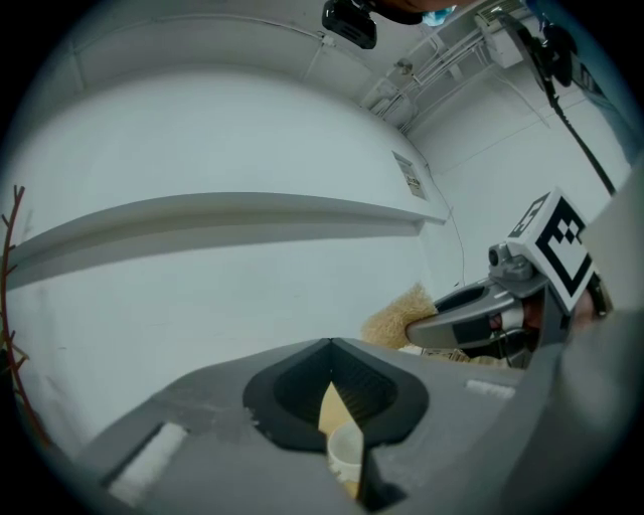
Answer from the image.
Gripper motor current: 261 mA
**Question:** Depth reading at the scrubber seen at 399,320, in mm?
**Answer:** 144

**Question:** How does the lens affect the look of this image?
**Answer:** The wide fisheye lens bends straight lines and leaves the corners black.

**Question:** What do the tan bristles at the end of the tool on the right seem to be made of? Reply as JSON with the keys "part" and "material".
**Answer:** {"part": "tan bristles", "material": "coarse fibre"}

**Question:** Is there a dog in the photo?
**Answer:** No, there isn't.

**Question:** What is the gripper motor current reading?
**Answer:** 261 mA

